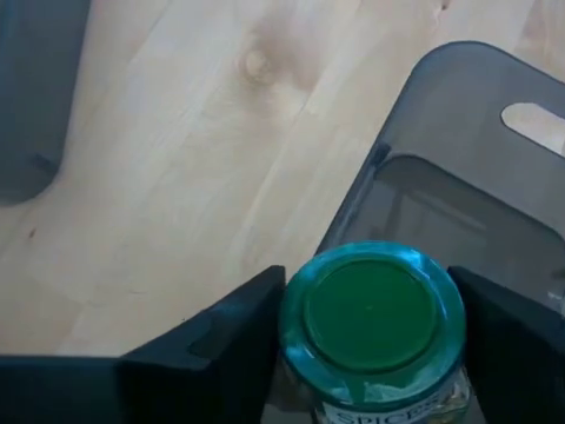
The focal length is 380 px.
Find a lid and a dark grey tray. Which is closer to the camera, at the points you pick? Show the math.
Lid: pixel (293, 342), depth: about 8.1 cm
Dark grey tray: pixel (529, 212), depth: about 21.2 cm
Compare the depths: 8.1 < 21.2
Closer to the camera: lid
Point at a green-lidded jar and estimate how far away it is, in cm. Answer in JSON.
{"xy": [370, 318], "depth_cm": 8.1}
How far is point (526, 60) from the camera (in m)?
0.23
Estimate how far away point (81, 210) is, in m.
0.19
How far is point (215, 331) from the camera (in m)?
0.07
